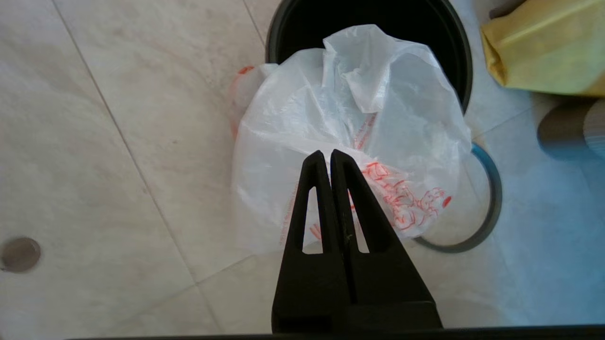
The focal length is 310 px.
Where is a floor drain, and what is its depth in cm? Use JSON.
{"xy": [19, 253], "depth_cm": 50.3}
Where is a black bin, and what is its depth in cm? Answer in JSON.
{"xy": [465, 61], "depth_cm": 38.1}
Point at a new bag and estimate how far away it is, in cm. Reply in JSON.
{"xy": [331, 108], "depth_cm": 27.6}
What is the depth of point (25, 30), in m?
0.513
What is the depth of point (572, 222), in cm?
75.0
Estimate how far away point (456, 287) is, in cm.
67.9
